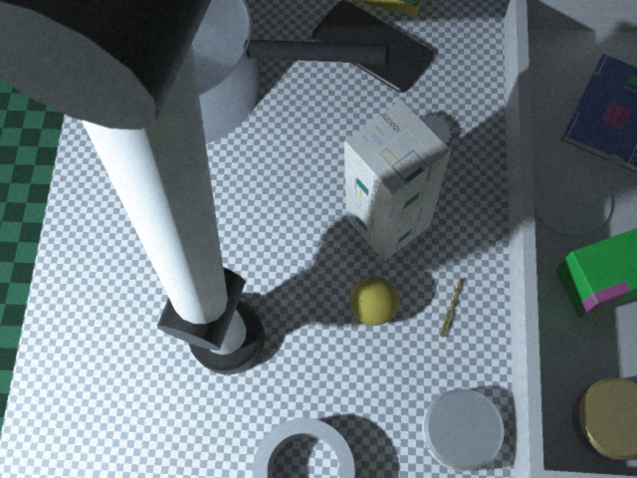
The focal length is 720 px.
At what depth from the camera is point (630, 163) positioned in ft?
2.88

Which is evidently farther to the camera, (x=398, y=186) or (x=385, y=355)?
(x=385, y=355)

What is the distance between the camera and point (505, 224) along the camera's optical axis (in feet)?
2.88

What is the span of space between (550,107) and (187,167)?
71.1 centimetres

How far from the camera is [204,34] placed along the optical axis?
0.99 m

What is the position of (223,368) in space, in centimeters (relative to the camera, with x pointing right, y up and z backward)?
(-10.6, -14.5, -80.1)

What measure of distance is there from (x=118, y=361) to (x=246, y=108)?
35.5 cm

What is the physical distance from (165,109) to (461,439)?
59.5cm

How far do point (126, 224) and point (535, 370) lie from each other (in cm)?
51.7

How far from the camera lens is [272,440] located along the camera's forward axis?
75.7 centimetres

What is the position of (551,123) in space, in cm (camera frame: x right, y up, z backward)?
(29.9, 14.7, -91.9)

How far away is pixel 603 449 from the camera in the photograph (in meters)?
0.75

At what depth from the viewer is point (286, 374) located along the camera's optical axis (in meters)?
0.83

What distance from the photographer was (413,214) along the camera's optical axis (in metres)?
0.79

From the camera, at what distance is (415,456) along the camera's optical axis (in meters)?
0.79

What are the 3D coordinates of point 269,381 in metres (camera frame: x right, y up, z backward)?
(-0.057, -0.165, -0.826)

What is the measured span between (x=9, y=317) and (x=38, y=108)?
498 mm

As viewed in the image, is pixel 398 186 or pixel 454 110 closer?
pixel 398 186

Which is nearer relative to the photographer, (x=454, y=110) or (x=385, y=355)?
(x=385, y=355)

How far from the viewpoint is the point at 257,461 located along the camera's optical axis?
75.1 cm

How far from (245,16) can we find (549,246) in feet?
1.54

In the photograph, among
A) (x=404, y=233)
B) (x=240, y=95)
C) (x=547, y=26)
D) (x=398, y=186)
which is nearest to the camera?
(x=398, y=186)

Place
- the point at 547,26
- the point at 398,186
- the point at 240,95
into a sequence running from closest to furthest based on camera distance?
the point at 398,186, the point at 240,95, the point at 547,26
